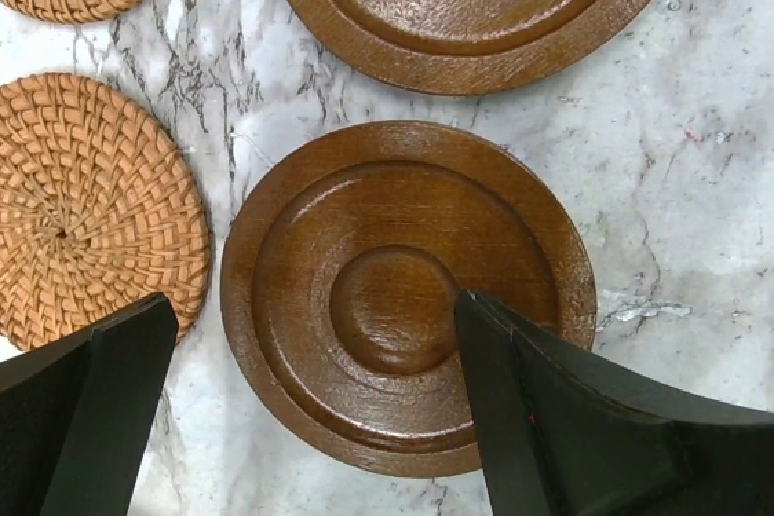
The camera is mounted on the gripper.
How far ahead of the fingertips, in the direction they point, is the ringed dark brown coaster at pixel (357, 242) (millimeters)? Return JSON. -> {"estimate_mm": 18}
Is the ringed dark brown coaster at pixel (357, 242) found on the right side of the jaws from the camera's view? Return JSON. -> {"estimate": true}
